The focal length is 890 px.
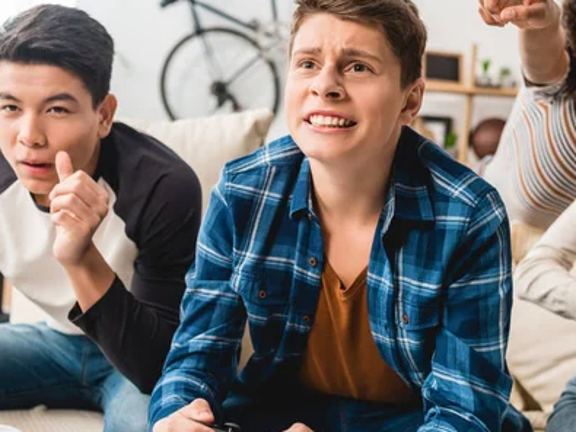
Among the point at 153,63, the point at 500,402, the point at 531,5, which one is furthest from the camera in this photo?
the point at 153,63

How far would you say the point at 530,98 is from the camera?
5.96 ft

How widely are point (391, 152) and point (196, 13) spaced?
378 centimetres

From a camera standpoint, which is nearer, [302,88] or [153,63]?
[302,88]

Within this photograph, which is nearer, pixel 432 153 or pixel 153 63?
pixel 432 153

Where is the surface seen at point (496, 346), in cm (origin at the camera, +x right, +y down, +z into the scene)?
(28, 17, 117)

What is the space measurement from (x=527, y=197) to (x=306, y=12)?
858 mm

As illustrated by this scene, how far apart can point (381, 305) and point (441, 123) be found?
390cm

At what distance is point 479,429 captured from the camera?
1.11 meters

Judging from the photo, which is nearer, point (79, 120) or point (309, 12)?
point (309, 12)

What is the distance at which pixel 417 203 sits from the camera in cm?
122

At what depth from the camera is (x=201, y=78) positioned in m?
4.93

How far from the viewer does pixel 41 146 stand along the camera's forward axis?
4.69 ft

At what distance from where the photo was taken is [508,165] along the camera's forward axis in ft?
6.42

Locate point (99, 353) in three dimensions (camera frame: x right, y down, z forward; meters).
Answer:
(-0.34, 0.25, 1.62)

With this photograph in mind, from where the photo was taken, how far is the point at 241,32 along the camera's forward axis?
4.88m

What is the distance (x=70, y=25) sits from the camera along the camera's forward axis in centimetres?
147

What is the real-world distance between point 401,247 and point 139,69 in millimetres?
3815

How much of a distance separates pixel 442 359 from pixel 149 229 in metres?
0.56

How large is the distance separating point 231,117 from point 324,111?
986mm

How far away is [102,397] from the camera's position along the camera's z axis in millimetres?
1602

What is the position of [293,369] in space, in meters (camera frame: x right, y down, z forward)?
(0.01, 0.23, 1.31)

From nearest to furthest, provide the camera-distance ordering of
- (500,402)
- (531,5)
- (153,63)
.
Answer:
(500,402) < (531,5) < (153,63)
